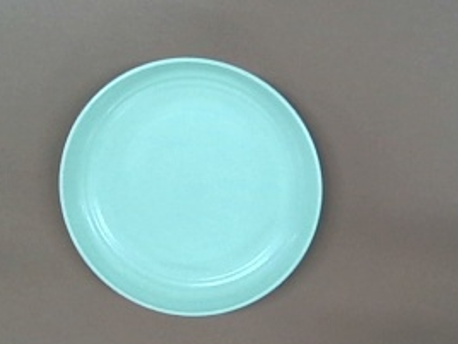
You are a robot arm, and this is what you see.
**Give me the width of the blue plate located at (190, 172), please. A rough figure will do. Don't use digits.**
twenty centimetres

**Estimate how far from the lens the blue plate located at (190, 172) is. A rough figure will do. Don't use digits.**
fifty-two centimetres

